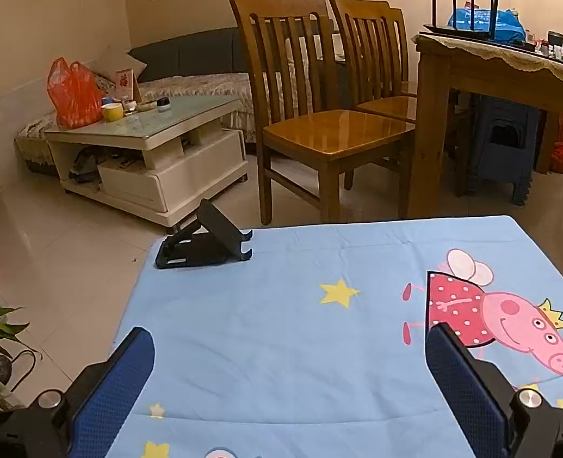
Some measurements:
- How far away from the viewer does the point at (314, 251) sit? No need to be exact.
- Its depth is about 19 inches.
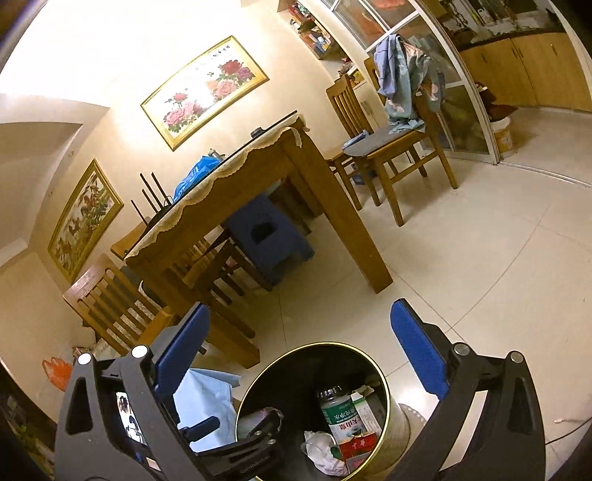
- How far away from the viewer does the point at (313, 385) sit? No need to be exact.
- Its depth is about 14 inches.
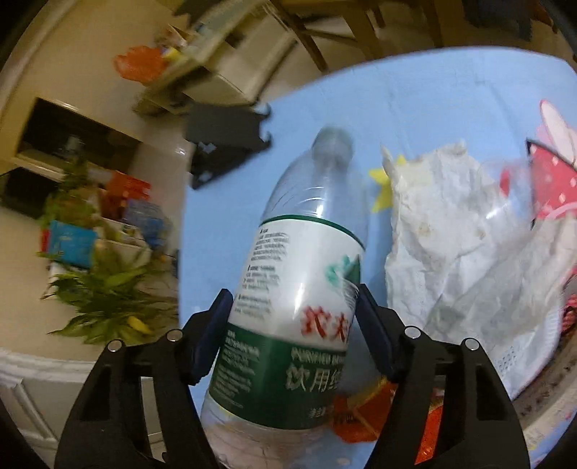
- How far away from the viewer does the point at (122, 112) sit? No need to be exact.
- Its depth is about 74 inches.
